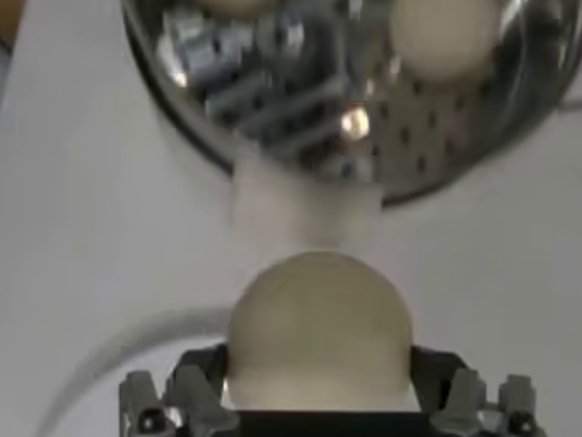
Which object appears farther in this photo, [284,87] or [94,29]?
[94,29]

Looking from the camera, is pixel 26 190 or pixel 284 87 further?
pixel 26 190

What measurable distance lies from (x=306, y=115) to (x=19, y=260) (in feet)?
0.892

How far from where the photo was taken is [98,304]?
18.55 inches

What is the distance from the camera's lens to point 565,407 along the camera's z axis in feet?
1.716

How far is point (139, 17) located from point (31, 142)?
0.241 meters

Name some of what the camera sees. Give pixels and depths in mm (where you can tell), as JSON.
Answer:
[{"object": "held baozi", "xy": [316, 332]}, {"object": "steamer", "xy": [253, 98], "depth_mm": 377}]

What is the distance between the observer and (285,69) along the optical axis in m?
0.384

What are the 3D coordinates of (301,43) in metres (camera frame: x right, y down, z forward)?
(0.007, -0.119, 0.389)

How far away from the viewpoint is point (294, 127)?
376mm

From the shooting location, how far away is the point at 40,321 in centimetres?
46.1

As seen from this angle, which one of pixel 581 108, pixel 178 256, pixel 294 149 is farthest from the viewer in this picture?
pixel 581 108

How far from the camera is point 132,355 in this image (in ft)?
1.535

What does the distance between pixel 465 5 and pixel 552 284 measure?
0.985 ft

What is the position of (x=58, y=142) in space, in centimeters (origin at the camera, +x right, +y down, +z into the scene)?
(-20.1, -6.6, 49.1)

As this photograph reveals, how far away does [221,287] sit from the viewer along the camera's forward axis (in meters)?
0.490

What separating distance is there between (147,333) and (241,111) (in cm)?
21.3

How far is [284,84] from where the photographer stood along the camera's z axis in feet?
1.252
